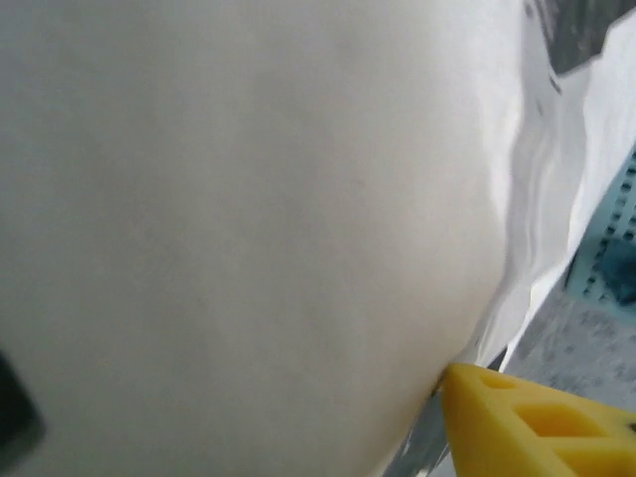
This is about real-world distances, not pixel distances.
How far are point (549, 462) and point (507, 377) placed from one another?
0.094ft

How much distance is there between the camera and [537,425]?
7.2 centimetres

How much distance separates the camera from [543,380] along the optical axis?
0.55m

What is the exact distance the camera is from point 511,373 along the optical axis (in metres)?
0.36

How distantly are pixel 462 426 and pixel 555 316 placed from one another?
0.44 meters

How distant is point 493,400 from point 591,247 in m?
0.41

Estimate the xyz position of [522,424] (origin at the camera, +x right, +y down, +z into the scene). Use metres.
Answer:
(0.032, 0.030, 0.063)

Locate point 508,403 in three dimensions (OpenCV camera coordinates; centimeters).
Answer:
(3.4, 3.0, 7.0)

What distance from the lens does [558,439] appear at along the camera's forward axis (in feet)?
0.19

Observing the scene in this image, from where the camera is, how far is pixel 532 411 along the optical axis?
0.07m

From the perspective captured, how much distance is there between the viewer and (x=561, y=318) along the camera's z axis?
491mm

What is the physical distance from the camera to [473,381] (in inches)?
3.13

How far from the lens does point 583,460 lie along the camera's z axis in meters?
0.06

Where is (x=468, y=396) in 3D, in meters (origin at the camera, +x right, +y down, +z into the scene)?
(0.029, 0.032, 0.078)

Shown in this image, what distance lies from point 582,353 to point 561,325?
94 millimetres

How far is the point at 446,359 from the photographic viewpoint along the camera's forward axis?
0.302 ft
